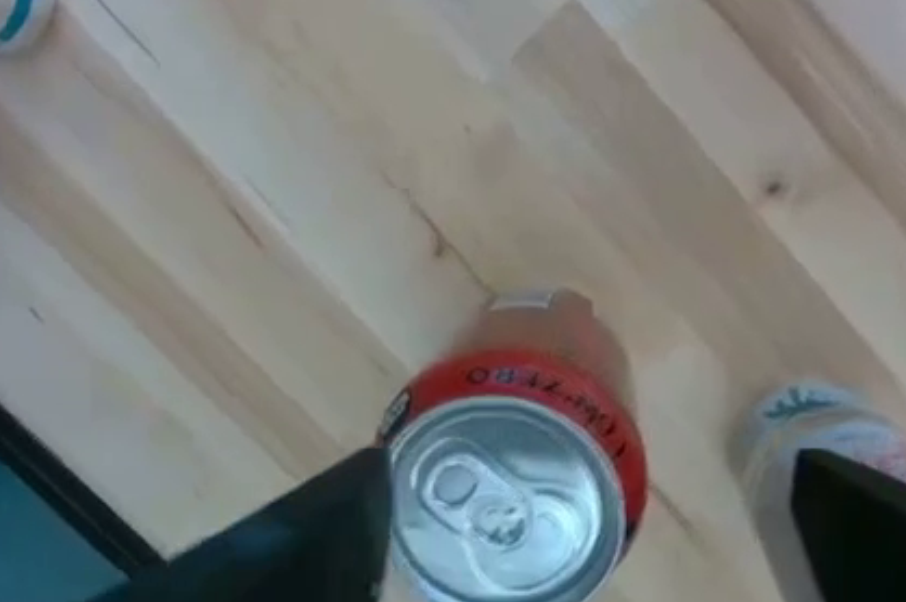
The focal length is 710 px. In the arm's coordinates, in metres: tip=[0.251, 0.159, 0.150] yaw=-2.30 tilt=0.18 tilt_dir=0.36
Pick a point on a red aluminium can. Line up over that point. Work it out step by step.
Red aluminium can: pixel (512, 494)
Where the gripper would land: (641, 298)
Gap right in the picture ≈ -0.022 m
Gap up in the picture ≈ -0.019 m
Picture right, in the arm's axes = (cos(yaw), sin(yaw)) = (cos(-2.30), sin(-2.30)) = (-0.666, -0.746)
Picture up, in the arm's axes = (-sin(yaw), cos(yaw)) = (0.746, -0.666)
Move = gap right · picture right + gap up · picture up = -0.022 · (-0.666, -0.746) + (-0.019) · (0.746, -0.666) = (0.000, 0.029) m
New position = tip + move = (0.251, 0.159) + (0.000, 0.029) = (0.251, 0.188) m
Length of the move = √(0.000² + 0.029²) = 0.029 m
Already lined up (within 0.02 m)? 0.029 ≥ 0.02, so no
